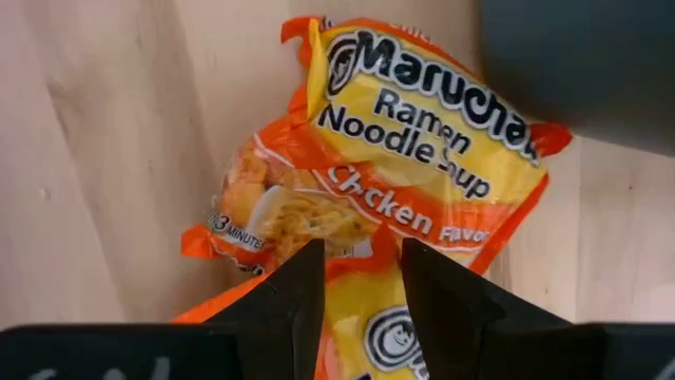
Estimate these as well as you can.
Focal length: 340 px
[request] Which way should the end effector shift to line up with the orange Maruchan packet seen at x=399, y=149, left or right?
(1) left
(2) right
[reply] 2
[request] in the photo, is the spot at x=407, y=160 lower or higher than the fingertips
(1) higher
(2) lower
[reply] 1
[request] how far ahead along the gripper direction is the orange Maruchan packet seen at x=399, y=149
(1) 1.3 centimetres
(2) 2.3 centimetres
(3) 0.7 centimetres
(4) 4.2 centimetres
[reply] 2
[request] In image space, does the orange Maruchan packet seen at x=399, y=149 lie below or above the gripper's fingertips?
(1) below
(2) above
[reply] 2
